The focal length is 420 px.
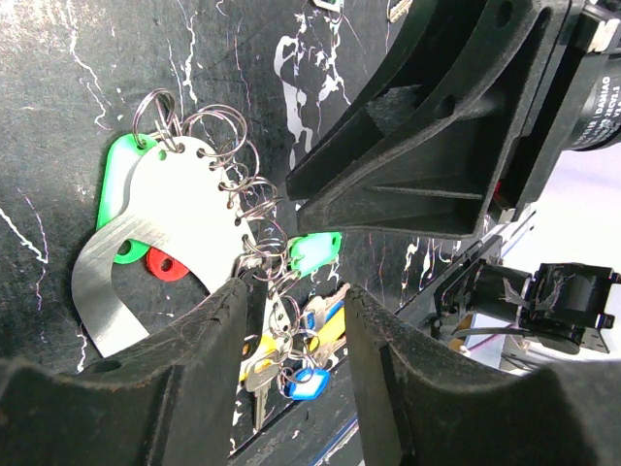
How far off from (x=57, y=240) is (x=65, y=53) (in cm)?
6.1

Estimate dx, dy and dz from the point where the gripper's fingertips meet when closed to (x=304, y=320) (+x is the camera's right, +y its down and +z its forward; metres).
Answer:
(0.002, 0.034, 0.106)

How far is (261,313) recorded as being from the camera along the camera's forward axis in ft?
0.712

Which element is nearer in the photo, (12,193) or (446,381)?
(446,381)

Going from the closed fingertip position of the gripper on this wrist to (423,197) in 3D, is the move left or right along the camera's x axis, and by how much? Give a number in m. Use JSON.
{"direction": "right", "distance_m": 0.056}

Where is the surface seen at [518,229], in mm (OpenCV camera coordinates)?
(324, -5, 659)

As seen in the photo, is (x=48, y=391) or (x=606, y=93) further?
(x=606, y=93)

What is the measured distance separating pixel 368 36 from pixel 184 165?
15.2cm

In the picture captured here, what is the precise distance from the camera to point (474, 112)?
14.5cm

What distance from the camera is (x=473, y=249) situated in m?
0.500

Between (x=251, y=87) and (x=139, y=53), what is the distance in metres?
0.056

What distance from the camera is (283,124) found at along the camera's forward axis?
0.214 m

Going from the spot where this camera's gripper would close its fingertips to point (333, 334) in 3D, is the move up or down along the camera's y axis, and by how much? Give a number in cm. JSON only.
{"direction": "down", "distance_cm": 4.9}

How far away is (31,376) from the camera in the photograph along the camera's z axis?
0.035 m

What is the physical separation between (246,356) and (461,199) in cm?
13.1

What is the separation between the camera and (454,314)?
470mm

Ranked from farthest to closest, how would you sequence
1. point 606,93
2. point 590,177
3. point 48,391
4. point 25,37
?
point 590,177, point 606,93, point 25,37, point 48,391

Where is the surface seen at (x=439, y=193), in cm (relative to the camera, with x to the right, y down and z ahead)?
(5.2, -1.6, 17.3)

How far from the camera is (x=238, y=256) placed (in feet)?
0.667

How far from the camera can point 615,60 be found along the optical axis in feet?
0.519

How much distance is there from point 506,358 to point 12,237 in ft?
2.651

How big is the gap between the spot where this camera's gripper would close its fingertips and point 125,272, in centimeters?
6.7

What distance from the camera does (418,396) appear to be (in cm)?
5.6

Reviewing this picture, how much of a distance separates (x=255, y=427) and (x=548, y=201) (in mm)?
636

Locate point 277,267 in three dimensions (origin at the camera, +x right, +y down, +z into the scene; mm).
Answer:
(-18, 19, 226)

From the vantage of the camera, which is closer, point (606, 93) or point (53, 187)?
point (53, 187)

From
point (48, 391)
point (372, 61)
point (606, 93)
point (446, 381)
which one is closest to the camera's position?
point (48, 391)
